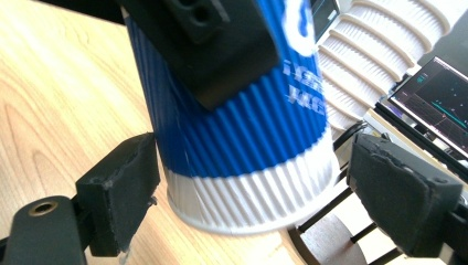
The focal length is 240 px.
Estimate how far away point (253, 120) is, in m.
0.060
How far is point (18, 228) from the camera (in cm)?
6.1
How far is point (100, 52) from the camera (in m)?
0.314
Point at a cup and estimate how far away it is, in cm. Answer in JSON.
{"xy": [243, 149], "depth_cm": 6.3}
